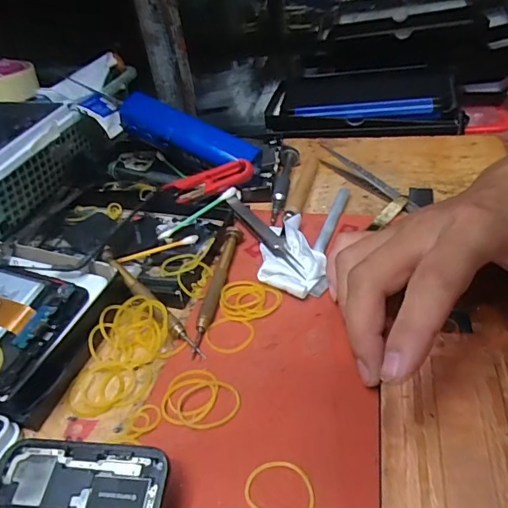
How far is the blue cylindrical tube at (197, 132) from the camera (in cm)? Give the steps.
Edge pixels: (123, 100), (255, 162)
True size ≈ 12.9 cm
Size in pixels = sqrt((255 - 123)^2 + (162 - 100)^2) = 146 px
Focal length ≈ 460 px
Depth = focal length * true size / size in pixels = 460 * 12.9 / 146 = 40.6 cm
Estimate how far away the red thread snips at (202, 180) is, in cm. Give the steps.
Edge pixels: (165, 190), (250, 162)
True size ≈ 7.2 cm
Size in pixels = sqrt((250 - 165)^2 + (190 - 162)^2) = 89 px
Depth = focal length * true size / size in pixels = 460 * 7.2 / 89 = 37.2 cm
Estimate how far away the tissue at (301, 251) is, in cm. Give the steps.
Edge pixels: (299, 213), (299, 298)
True size ≈ 5.7 cm
Size in pixels = 298 - 213 = 85 px
Depth = focal length * true size / size in pixels = 460 * 5.7 / 85 = 30.8 cm
